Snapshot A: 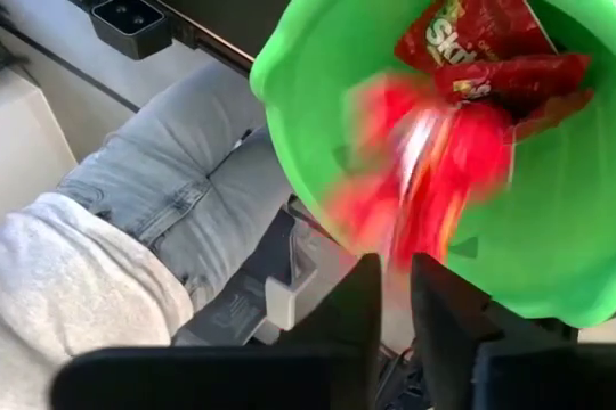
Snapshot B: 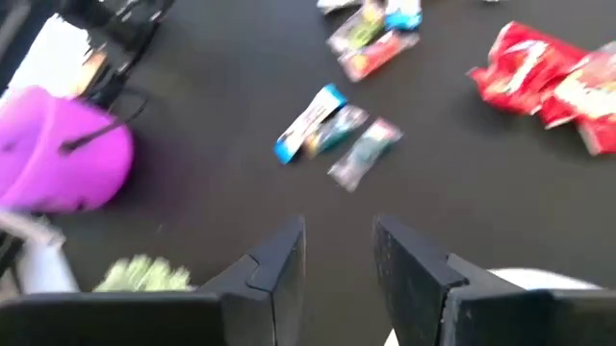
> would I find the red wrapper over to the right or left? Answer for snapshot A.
Right.
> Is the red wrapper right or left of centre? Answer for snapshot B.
Right.
